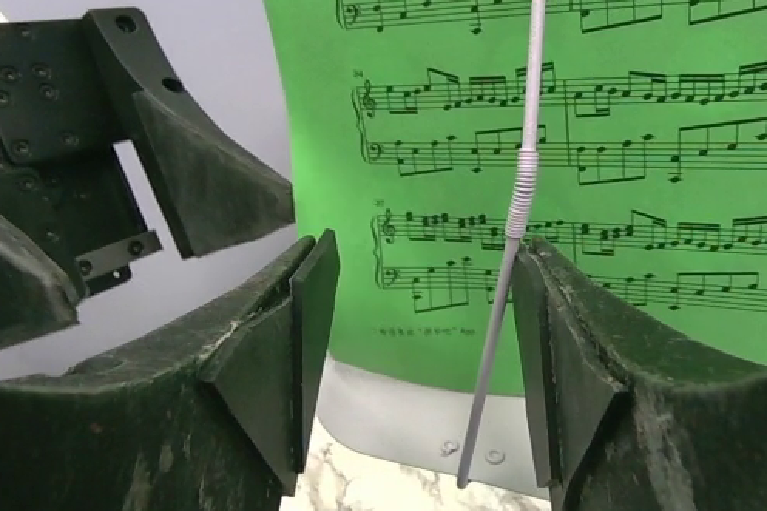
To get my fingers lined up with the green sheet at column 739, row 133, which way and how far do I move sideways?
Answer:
Right by 3.0 inches
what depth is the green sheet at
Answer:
Approx. 5.7 inches
